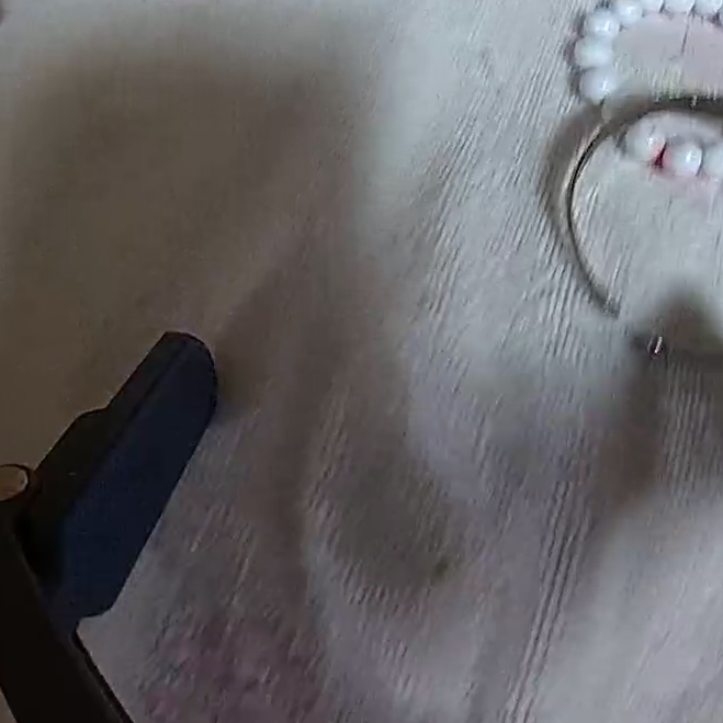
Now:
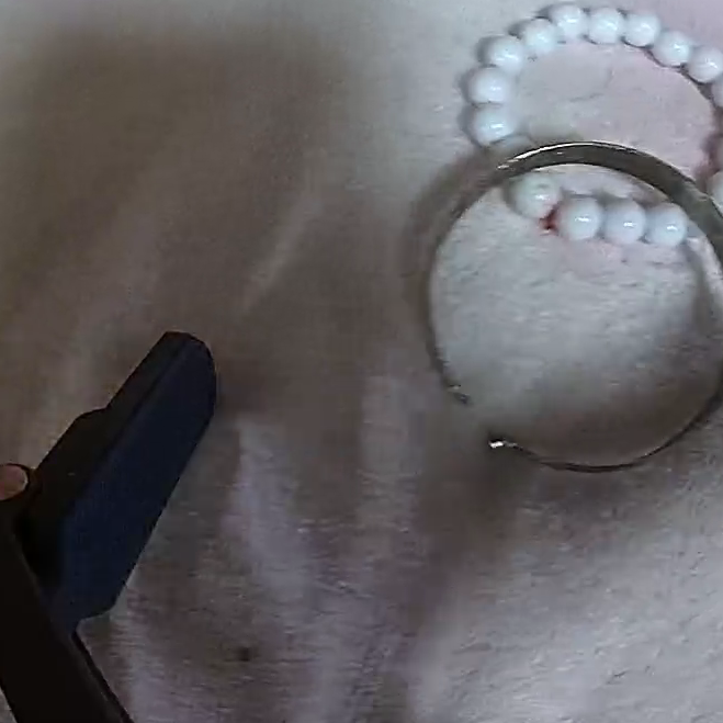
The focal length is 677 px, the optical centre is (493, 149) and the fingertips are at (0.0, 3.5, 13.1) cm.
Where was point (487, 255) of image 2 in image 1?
[611, 192]
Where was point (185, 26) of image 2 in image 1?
[298, 12]
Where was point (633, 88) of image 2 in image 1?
[708, 49]
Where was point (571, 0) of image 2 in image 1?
out of view
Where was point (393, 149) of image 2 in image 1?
[516, 109]
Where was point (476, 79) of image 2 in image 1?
[579, 48]
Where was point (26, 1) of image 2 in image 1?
out of view
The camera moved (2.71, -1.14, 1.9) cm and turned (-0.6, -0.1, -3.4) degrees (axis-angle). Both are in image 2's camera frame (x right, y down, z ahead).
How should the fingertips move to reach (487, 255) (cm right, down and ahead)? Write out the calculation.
Same point in image 1: (611, 192)
Lens distortion: small
With the camera's turn undone = (611, 192) rotated by (0.6, 0.1, 3.4) degrees = (610, 192)
Shift in x = 610 - 487 = 123 px
Pixels from centre = 610 - 493 = 117 px
Depth = (focal length × move right - pixels from centre × move ahead) / shift = (677 × 2.71 - 117 × 1.9) / 123 = (1834.67 - 222.3) / 123 = 1612.37 / 123 = 13.1 cm
Right of the camera = (x - centre x) × depth / focal length = (487 - 493) × 13.1 / 677 = -0.1 cm
Down from the camera = (y - centre y) × depth / focal length = (255 - 149) × 13.1 / 677 = 2.1 cm
Offset = (right, down, depth) - fingertips = (-0.1, 2.1, 13.1) - (0.0, 3.5, 13.1) = (-0.1, -1.4, 0.0) cm
Would the fingertips close on that exact spot? maybe
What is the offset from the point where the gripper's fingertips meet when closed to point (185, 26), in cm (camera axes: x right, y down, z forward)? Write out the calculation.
Same point in image 1: (298, 12)
Lens distortion: too large to triangulate
Depth by eye ≈ 14.3 cm
Right of the camera ≈ -7.1 cm
Down from the camera ≈ -2.8 cm
Offset = (right, down, depth) - fingertips = (-7.1, -2.8, 14.3) - (0.0, 3.5, 13.1) = (-7.1, -6.3, 1.2) cm
Would the fingertips close on that exact spot? no
